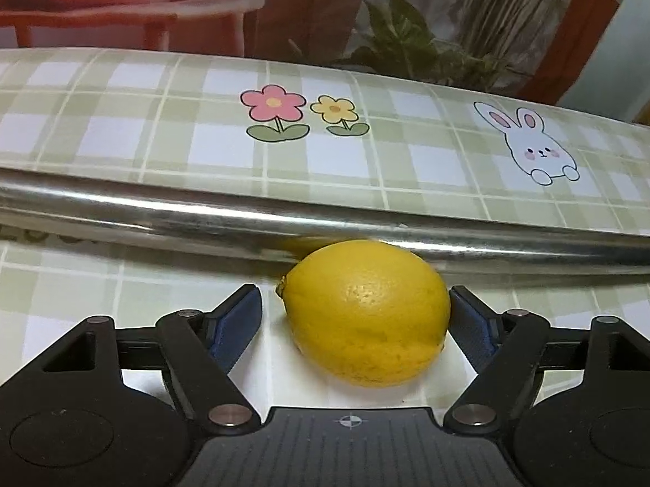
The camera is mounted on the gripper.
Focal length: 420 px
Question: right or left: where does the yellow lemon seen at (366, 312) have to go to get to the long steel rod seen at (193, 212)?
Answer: Left.

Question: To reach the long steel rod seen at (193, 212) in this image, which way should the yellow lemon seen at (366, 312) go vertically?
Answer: Up.

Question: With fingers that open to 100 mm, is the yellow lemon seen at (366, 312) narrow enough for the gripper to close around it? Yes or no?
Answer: Yes.

